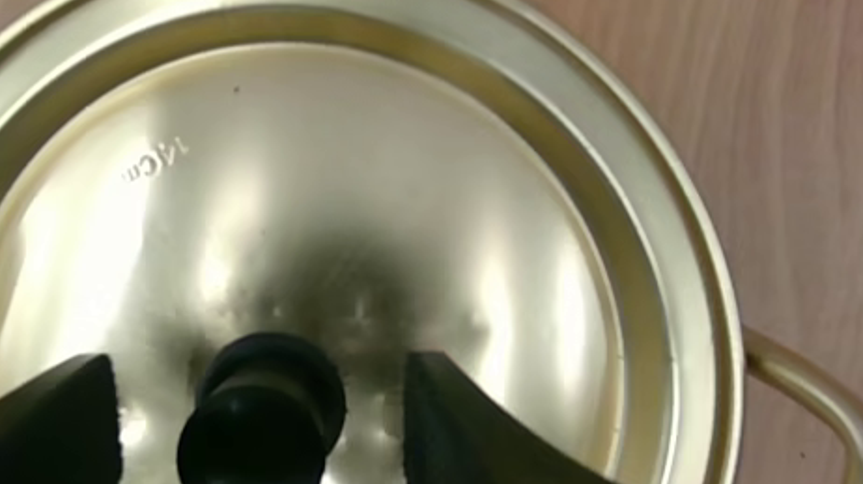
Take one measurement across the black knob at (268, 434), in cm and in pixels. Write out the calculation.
Physical size ≈ 2.2 cm
Endpoints: (197, 406), (325, 457)
Size in the image = sqrt((325 - 197)^2 + (457 - 406)^2) = 138 px
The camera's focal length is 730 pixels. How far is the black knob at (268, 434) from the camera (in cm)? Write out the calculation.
Depth = focal length * physical size / size in the image = 730 * 2.2 / 138 = 11.6 cm
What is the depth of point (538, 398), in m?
0.141
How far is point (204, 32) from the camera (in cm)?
13.7
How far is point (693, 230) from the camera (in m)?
0.131
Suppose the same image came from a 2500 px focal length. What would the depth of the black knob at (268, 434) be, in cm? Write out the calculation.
Depth = focal length * physical size / size in the image = 2500 * 2.2 / 138 = 39.9 cm
